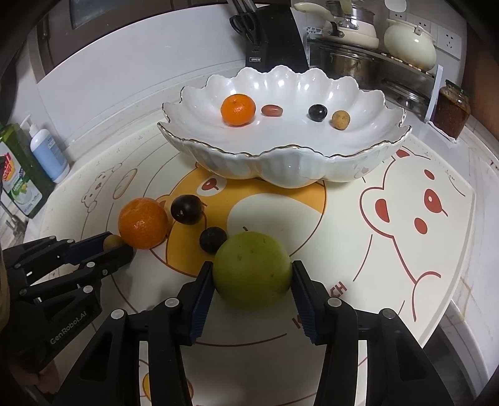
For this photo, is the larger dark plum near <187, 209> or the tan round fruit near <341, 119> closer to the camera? The larger dark plum
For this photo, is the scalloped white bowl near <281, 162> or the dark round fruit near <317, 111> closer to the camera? The scalloped white bowl
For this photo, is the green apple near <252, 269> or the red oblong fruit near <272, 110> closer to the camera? The green apple
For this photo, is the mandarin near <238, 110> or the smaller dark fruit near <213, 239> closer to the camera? The smaller dark fruit
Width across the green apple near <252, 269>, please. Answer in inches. Roughly 1.7 in
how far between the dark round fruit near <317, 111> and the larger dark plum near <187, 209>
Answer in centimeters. Roughly 21.5 cm
